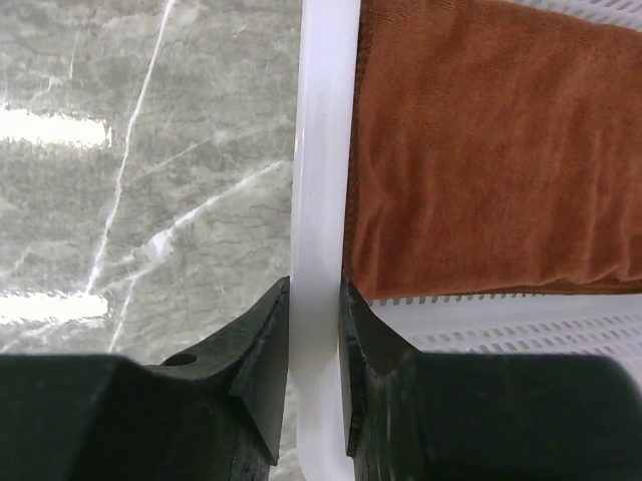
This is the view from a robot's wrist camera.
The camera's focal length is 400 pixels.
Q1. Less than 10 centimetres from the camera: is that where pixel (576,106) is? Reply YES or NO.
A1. NO

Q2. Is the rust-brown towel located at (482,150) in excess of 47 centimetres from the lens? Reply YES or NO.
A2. NO

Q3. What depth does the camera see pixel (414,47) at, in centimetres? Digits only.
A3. 20.6

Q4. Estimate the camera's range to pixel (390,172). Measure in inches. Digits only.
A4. 8.4

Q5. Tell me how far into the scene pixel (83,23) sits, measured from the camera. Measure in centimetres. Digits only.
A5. 18.1

